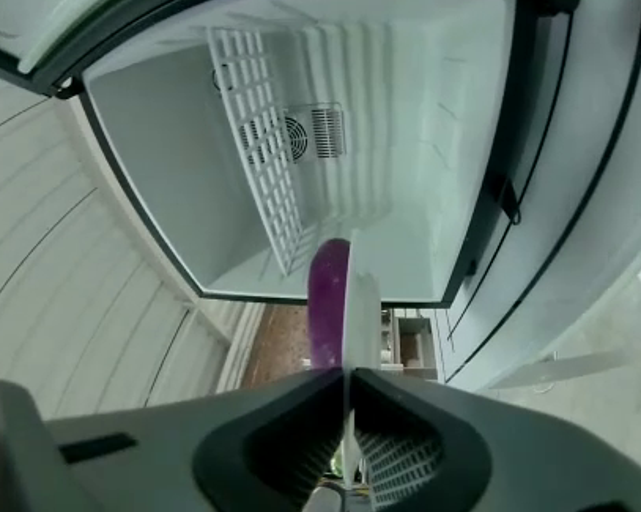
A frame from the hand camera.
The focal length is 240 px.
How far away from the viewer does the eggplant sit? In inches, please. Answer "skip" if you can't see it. About 5.9 inches
